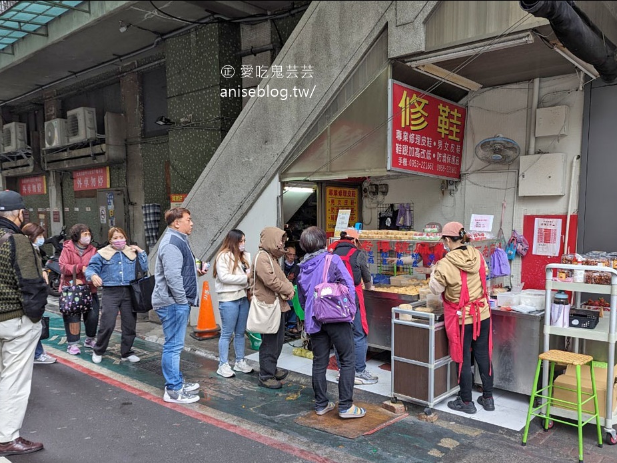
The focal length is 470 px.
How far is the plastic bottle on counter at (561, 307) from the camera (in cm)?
447.7
